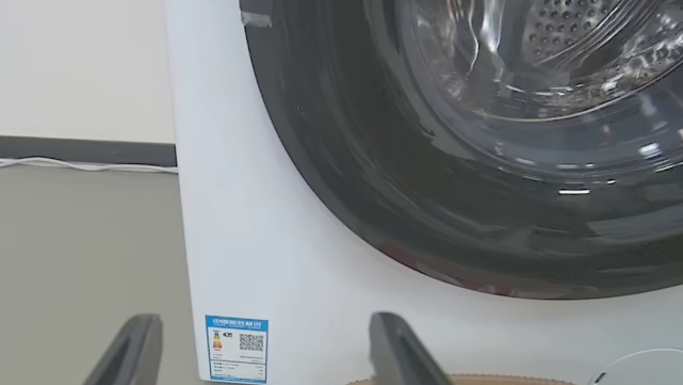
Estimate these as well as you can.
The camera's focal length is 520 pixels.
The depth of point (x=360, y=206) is 42.8 cm.
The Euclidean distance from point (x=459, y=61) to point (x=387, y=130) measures 7.7 cm.
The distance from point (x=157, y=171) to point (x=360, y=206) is 70.6 cm.
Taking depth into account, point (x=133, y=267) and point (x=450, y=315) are 49.9 cm apart.
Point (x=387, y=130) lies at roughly 40.8 cm from the camera.
